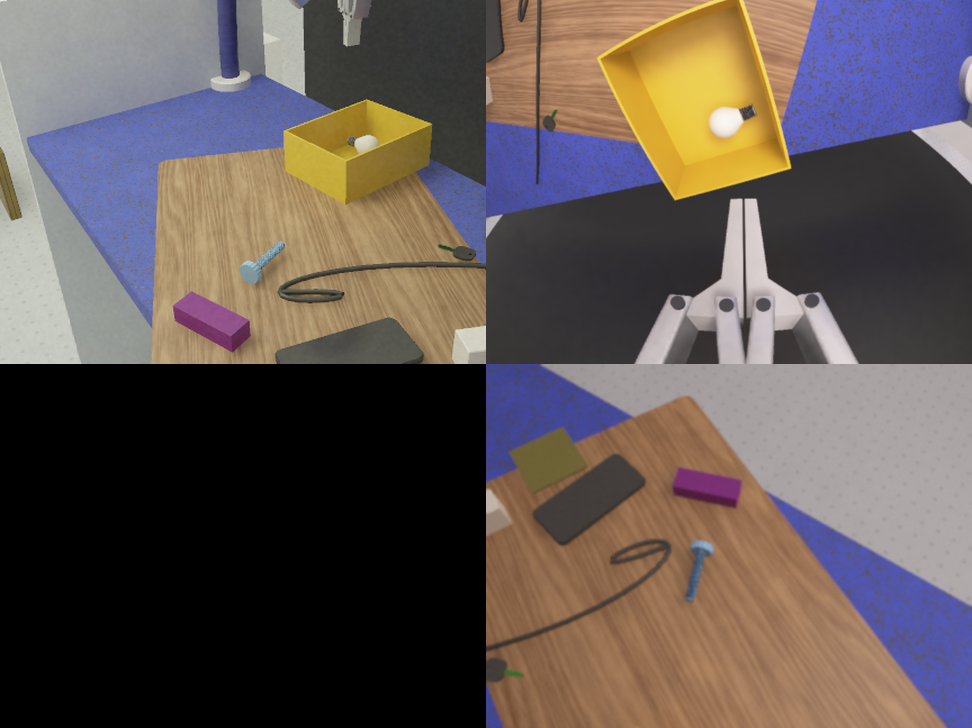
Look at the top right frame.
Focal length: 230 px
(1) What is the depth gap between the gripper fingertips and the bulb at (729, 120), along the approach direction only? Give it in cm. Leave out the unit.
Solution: 15.7
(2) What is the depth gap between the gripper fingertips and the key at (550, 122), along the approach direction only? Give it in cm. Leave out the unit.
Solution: 18.2
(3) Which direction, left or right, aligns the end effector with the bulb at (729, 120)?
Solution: left
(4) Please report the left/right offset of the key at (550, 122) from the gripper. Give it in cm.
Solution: 30.6 left
